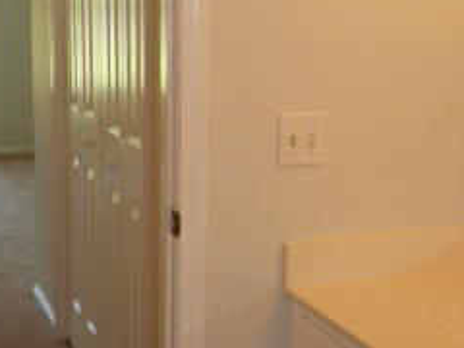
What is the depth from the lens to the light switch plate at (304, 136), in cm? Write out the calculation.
Edge pixels: (300, 112), (300, 166)
Physical span parallel to the image plane ~ 12.0 cm
Span in the image = 166 - 112 = 54 px
Focal length ~ 890 px
Depth = focal length * physical span / span in the image = 890 * 12.0 / 54 = 197.8 cm
